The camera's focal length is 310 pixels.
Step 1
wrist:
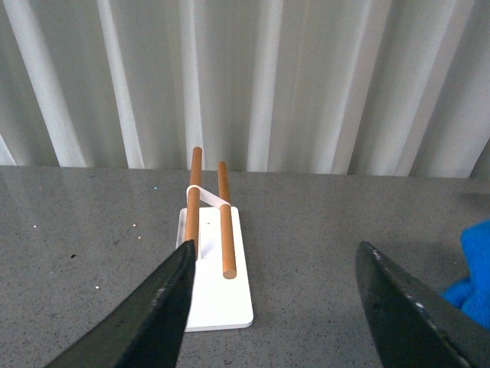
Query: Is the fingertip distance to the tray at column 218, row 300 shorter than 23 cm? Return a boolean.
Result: False
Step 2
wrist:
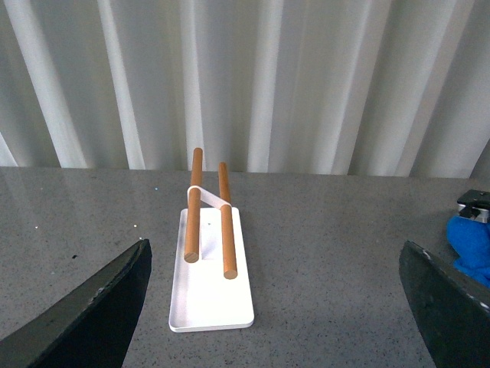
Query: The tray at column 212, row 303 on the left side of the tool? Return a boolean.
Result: True
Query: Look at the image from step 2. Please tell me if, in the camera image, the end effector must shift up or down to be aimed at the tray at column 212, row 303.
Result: Down.
